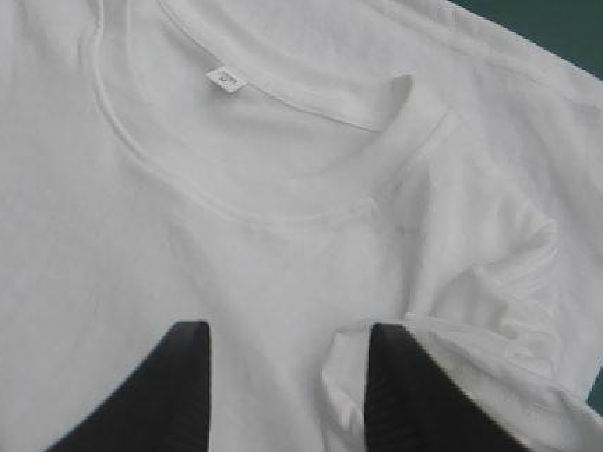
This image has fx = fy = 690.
Prompt: The T-shirt seen at 113,166 — depth in inches?
Response: 12.6 in

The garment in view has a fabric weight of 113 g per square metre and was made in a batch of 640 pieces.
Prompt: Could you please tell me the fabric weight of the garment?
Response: 113 g per square metre

Prompt: i need the depth for the collar seen at 271,198
Use inches.
Response: 12.4 in

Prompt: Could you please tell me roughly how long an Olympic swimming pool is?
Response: 50 metres

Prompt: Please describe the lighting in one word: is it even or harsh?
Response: Even

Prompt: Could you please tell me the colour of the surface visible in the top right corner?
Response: Dark green

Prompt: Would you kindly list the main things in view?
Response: White T-shirt, black gripper fingers, green surface

